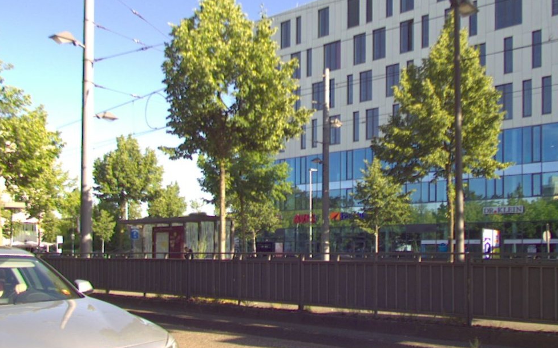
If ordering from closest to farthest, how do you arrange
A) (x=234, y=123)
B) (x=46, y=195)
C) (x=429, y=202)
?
1. (x=234, y=123)
2. (x=46, y=195)
3. (x=429, y=202)

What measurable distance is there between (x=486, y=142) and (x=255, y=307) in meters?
14.1

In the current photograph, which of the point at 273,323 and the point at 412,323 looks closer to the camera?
the point at 412,323

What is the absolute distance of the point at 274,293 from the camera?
963cm

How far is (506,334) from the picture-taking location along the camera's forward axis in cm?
697

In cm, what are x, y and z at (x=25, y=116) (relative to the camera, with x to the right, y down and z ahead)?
(-852, -186, 1919)

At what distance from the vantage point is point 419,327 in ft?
25.3

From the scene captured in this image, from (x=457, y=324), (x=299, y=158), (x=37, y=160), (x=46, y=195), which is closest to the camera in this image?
(x=457, y=324)

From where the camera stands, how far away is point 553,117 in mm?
42119

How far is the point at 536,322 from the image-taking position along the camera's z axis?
23.9 ft

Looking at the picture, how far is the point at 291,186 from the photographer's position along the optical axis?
2756 cm

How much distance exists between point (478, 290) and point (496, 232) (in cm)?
2668

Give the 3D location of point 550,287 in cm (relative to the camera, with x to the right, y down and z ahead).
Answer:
(329, 134, 689)

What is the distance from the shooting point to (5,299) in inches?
193

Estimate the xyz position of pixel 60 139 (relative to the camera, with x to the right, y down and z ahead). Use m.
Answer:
(-7.59, -1.14, 19.76)

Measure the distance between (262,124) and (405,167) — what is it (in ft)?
38.6

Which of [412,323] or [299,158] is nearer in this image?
[412,323]

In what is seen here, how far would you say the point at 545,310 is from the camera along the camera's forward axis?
6863 millimetres

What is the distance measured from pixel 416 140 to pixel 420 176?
6.96 ft

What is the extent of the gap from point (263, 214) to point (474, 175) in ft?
74.6

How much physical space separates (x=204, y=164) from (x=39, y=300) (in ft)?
69.6

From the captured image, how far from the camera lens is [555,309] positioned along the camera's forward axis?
680 centimetres

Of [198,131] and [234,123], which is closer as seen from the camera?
[234,123]
